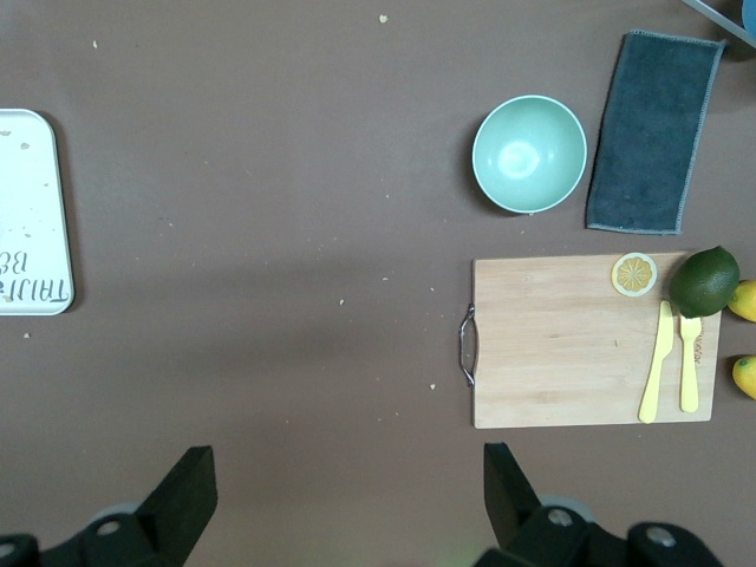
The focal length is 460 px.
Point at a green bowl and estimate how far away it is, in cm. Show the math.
Position in the image: (528, 148)
Edges: (487, 196), (571, 112)
Apparent size = sqrt((571 - 487)^2 + (196 - 112)^2) = 119 px
Actual size: about 13.3 cm
Distance from the camera = focal length * actual size / apparent size = 460 * 13.3 / 119 = 51.4 cm
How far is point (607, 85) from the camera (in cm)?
56.5
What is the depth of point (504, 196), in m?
0.562
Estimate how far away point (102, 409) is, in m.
0.648
